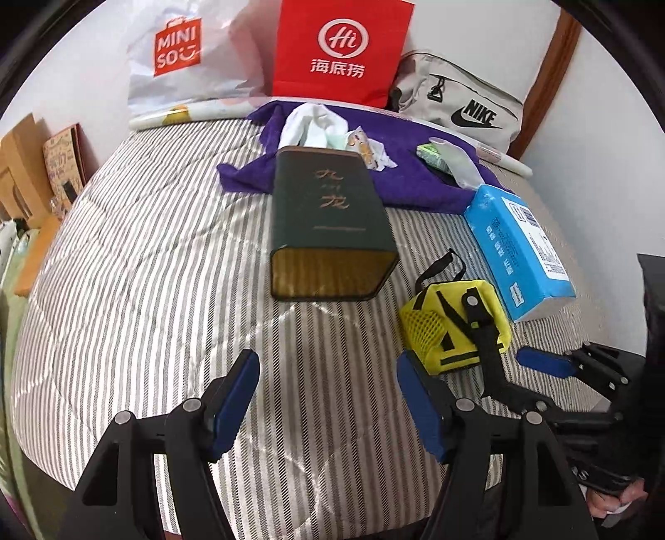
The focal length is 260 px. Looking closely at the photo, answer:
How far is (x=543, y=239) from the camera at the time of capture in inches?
8.50

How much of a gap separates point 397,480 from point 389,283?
0.158m

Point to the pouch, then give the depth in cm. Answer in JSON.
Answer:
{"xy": [453, 328], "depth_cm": 18.9}

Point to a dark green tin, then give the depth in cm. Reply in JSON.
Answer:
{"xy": [328, 224], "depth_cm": 14.9}

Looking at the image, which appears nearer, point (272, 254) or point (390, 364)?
point (272, 254)

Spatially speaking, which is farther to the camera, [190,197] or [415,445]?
[190,197]

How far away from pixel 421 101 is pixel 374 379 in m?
0.511

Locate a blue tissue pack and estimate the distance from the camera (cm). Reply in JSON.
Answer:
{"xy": [520, 249], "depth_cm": 20.0}

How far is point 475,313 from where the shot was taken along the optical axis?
19.3 cm

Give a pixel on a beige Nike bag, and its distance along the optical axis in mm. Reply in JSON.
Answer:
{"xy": [466, 104], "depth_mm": 366}

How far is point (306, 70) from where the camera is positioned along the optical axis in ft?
1.095

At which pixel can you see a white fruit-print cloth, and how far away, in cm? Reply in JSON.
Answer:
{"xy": [316, 125], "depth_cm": 23.9}

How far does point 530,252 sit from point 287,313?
237 millimetres

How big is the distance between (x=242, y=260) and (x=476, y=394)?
8.91 inches

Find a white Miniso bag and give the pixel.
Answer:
[183,54]

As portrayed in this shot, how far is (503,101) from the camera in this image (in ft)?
1.200

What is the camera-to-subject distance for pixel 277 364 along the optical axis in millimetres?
165

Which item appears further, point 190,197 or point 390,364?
point 190,197

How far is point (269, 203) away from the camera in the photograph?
0.794 ft

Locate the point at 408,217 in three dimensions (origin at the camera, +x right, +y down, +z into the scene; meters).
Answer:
(0.089, -0.079, 0.268)

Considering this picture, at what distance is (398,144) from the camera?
0.353 metres

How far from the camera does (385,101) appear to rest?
0.404m

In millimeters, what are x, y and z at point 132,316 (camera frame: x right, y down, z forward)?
(-155, 22, 157)
